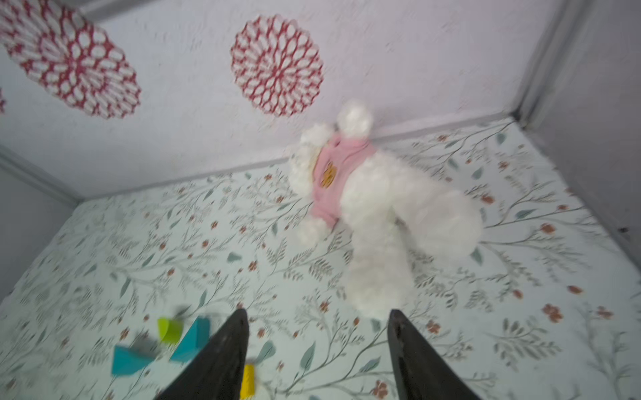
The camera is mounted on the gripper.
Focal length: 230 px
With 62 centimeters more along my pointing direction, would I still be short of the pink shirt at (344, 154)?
nope
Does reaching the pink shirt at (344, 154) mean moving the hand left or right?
right
